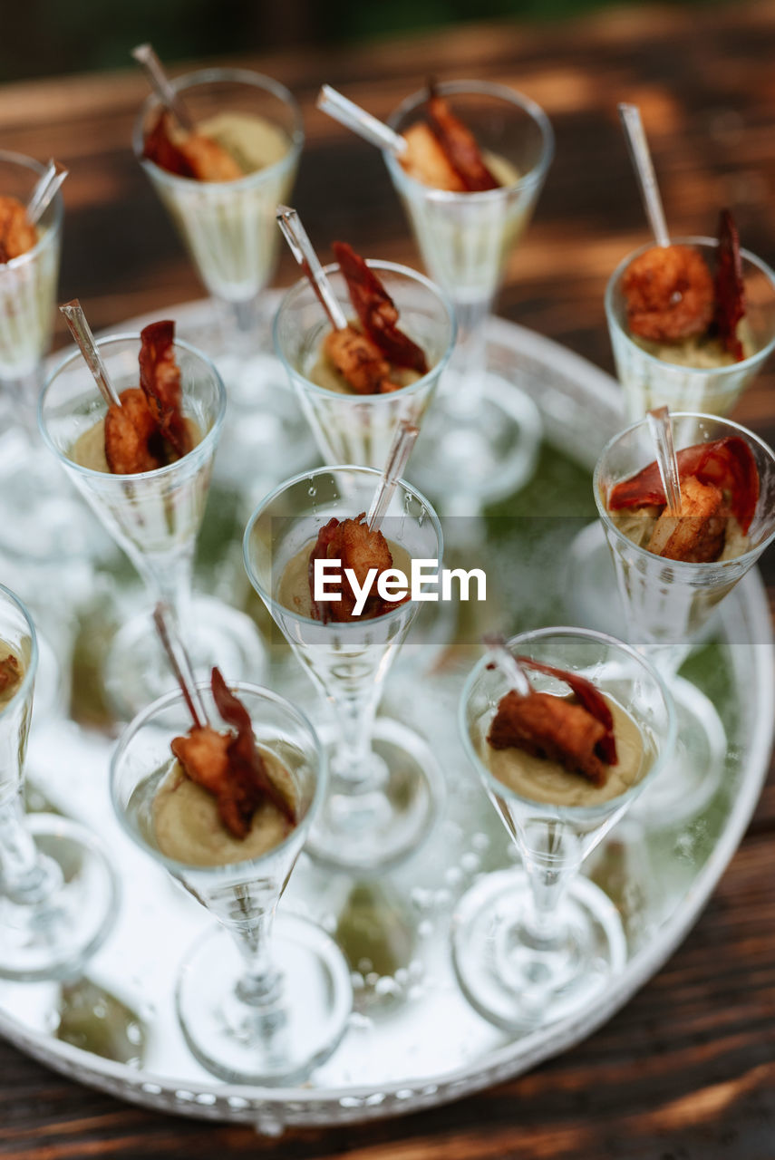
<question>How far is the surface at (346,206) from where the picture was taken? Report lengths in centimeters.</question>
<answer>76.7</answer>
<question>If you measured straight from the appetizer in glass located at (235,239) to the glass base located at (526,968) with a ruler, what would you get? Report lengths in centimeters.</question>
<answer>27.0</answer>
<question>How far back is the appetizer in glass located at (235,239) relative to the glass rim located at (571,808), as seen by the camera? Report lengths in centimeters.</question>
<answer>18.1</answer>
